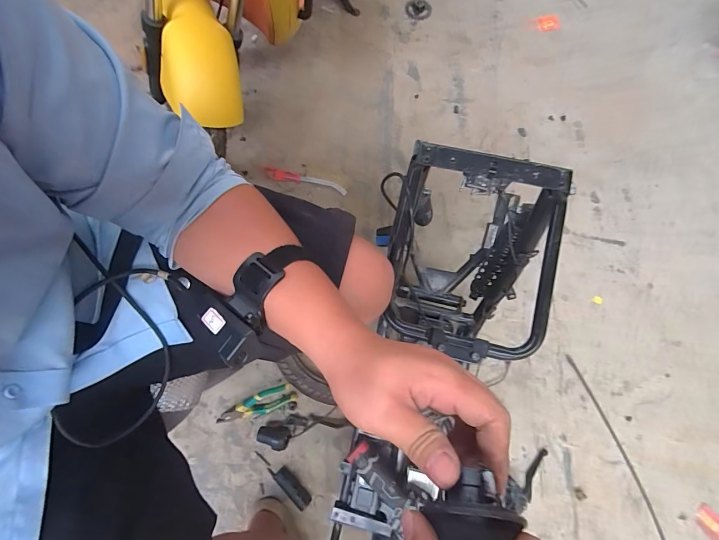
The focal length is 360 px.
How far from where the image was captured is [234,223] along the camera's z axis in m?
0.32

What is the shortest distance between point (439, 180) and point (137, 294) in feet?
2.69

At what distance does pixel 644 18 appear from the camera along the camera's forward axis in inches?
46.78

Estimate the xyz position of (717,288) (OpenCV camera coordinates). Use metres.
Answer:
(0.969, 0.049, 0.965)

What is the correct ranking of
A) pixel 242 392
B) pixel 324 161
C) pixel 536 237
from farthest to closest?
1. pixel 324 161
2. pixel 242 392
3. pixel 536 237

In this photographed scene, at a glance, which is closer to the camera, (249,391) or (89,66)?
(89,66)

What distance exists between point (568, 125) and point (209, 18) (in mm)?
994

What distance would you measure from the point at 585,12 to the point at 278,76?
1.01 metres

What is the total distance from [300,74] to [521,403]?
1075 millimetres

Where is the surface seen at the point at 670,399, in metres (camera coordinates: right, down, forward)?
(0.771, 0.321, 0.884)

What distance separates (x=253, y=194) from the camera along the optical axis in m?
0.34

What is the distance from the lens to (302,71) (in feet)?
3.42

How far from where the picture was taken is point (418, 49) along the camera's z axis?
1.08 m

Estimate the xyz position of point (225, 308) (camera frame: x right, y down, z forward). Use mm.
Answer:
(-113, 33, 302)

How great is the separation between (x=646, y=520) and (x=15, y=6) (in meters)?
1.27

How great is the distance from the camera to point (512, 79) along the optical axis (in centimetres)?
108.9

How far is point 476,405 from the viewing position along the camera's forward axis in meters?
0.22

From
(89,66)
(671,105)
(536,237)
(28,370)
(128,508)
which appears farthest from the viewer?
(671,105)

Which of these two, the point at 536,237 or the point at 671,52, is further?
the point at 671,52

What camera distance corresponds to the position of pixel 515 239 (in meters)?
0.61

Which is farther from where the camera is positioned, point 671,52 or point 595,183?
point 671,52

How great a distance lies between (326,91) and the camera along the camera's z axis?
1037 mm

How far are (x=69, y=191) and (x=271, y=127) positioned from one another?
84.1cm
